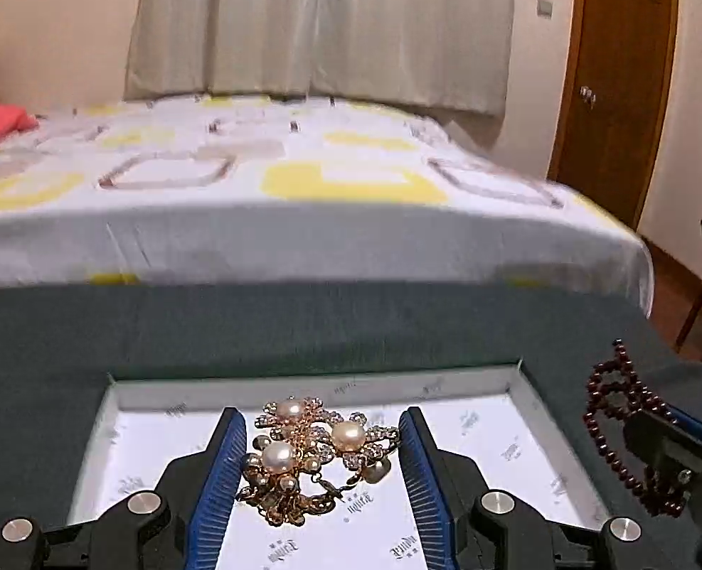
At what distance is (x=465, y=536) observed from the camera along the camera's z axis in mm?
69

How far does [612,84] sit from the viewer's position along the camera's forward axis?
1899 mm

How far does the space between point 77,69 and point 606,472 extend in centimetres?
222.2

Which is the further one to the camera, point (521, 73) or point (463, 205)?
point (521, 73)

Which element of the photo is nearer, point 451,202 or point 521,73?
point 451,202

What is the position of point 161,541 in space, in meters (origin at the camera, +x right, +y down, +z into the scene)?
(-0.033, 0.046, 0.063)

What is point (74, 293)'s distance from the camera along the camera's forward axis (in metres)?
0.468

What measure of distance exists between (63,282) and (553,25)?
2.277 metres

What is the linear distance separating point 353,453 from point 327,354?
0.296m

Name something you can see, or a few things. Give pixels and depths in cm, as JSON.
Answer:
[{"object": "bed", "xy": [209, 207], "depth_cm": 52.0}, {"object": "shallow white box", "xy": [527, 396], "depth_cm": 32.9}, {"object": "wooden door", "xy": [617, 65], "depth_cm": 185.1}]

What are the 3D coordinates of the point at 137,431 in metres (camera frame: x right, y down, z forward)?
(-0.154, 0.105, 0.279)

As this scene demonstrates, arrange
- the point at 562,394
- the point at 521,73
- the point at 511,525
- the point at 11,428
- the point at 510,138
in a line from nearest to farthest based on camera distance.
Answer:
the point at 511,525
the point at 11,428
the point at 562,394
the point at 521,73
the point at 510,138

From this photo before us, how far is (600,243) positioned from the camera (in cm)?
60.6

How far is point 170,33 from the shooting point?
1505mm

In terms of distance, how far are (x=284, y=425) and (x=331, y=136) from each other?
945 mm

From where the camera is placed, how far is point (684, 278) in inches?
80.95

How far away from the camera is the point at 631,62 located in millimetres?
1847

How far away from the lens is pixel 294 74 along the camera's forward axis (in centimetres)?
165.9
